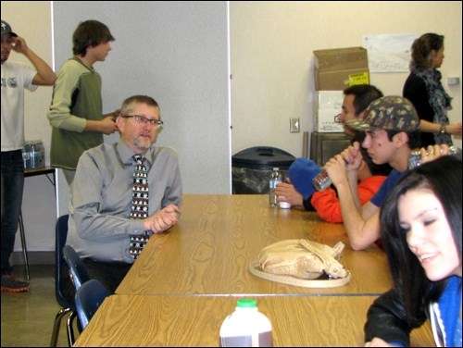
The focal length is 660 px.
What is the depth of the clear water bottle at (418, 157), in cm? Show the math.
Edges: (408, 161), (460, 148)
Physical size ≈ 16.3 cm
Size in pixels = sqrt((460 - 408)^2 + (161 - 148)^2) = 54 px
Distance = focal length * physical size / size in pixels = 660 * 16.3 / 54 = 199.2 cm
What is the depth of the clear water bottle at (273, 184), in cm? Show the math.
Edges: (278, 167), (271, 205)
Physical size ≈ 18.3 cm
Size in pixels = sqrt((278 - 271)^2 + (205 - 167)^2) = 39 px
Distance = focal length * physical size / size in pixels = 660 * 18.3 / 39 = 309.7 cm
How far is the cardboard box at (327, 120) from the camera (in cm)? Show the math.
Edges: (315, 129), (343, 129)
Physical size ≈ 22.3 cm
Size in pixels = 343 - 315 = 28 px
Distance = focal length * physical size / size in pixels = 660 * 22.3 / 28 = 525.6 cm
